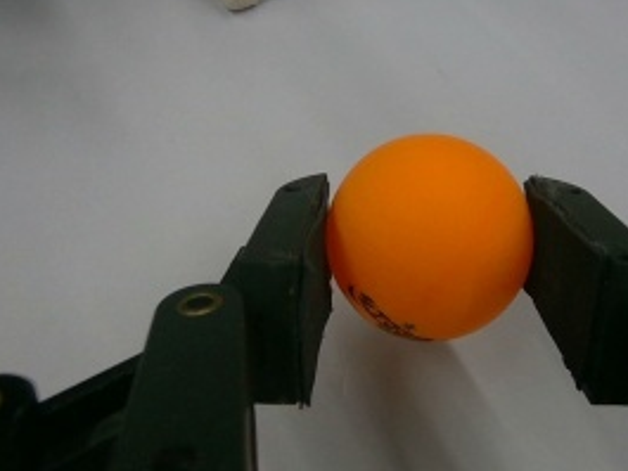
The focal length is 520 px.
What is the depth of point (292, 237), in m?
0.07
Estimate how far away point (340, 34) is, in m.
0.19
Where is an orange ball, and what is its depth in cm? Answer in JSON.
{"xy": [430, 235], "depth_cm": 7.3}
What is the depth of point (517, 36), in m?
0.19
